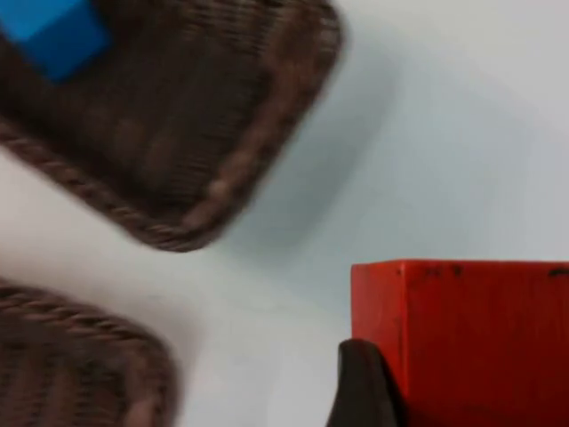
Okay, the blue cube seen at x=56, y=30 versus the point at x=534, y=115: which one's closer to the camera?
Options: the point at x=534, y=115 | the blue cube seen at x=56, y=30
the blue cube seen at x=56, y=30
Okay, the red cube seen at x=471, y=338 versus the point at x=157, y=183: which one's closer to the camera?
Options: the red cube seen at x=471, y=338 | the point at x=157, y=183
the red cube seen at x=471, y=338
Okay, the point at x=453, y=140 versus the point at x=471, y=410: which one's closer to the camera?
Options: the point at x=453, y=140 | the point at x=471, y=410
the point at x=471, y=410
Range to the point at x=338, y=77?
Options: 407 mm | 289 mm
407 mm
